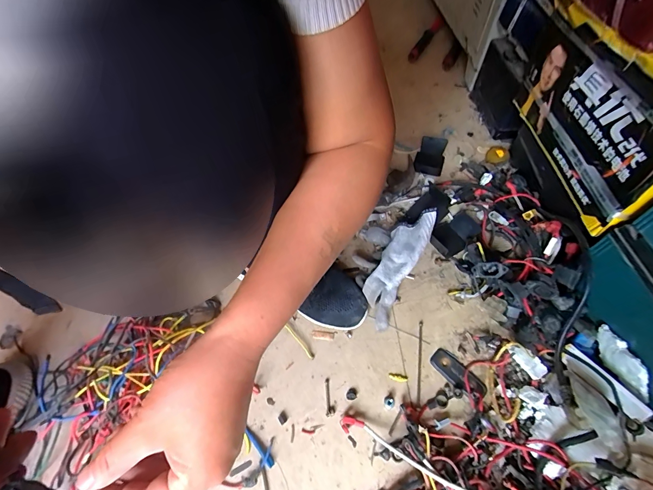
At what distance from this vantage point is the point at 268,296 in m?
0.219

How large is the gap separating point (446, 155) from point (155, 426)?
67.7cm

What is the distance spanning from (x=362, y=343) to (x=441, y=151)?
0.438 m

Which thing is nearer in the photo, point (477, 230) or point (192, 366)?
point (192, 366)

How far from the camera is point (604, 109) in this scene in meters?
0.400

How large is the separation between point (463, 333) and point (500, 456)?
159 millimetres

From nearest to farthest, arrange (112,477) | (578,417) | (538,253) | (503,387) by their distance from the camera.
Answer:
(112,477), (578,417), (503,387), (538,253)

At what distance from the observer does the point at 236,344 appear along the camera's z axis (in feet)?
0.680

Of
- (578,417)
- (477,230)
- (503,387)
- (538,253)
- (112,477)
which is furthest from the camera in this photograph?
(477,230)

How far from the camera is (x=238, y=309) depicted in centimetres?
21.3

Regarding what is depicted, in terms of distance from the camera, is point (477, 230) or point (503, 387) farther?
point (477, 230)

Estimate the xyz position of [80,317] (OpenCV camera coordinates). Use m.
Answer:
(-0.415, 0.122, 0.535)

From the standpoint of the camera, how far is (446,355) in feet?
1.543

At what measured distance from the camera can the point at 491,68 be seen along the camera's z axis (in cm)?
68.1

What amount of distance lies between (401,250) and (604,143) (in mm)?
292

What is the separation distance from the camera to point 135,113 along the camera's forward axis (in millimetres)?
333

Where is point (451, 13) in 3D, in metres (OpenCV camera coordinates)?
(0.328, -0.609, 0.835)

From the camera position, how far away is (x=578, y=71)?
1.403 feet

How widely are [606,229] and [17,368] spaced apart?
854 millimetres

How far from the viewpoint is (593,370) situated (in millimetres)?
409

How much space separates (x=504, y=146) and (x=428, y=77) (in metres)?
0.300

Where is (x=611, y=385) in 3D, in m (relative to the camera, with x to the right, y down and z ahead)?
(0.352, 0.173, 0.392)

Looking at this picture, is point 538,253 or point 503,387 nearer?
point 503,387
